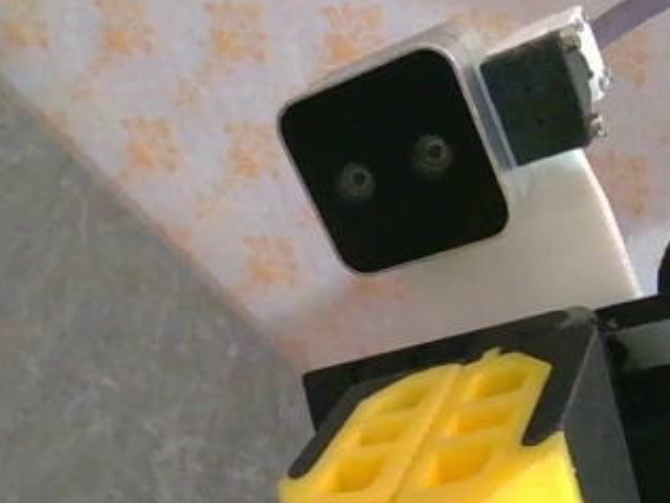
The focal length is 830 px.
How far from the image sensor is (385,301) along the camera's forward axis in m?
0.704

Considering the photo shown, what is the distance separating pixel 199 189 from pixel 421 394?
587 mm

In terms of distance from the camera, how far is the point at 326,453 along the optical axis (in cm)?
14.0

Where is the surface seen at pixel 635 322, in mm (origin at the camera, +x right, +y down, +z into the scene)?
(62, 15, 169)

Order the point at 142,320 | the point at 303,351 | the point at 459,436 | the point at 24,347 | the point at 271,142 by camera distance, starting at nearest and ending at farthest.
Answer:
the point at 459,436
the point at 24,347
the point at 142,320
the point at 271,142
the point at 303,351

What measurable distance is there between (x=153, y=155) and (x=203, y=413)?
247 mm

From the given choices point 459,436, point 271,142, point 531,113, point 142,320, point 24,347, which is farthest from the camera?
point 271,142

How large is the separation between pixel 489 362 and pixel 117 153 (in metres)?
0.627

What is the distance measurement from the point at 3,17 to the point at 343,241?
62.8 cm

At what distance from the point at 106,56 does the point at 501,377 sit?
625 mm

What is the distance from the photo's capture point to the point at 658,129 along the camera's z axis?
60.1 centimetres

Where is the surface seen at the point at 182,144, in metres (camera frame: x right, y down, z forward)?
(-0.126, -0.087, 0.708)

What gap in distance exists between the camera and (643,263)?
63.4 cm

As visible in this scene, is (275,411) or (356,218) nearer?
(356,218)

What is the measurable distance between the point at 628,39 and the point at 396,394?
507 mm

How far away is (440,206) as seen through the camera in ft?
0.568

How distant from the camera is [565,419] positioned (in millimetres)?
118

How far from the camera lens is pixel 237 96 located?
26.80 inches

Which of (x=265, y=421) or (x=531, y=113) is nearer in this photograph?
(x=531, y=113)

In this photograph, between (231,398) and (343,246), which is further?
(231,398)

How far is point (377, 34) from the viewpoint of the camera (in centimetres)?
63.5

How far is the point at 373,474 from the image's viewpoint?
13.0 centimetres

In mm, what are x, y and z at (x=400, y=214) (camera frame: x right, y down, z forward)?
(14, -7, 177)
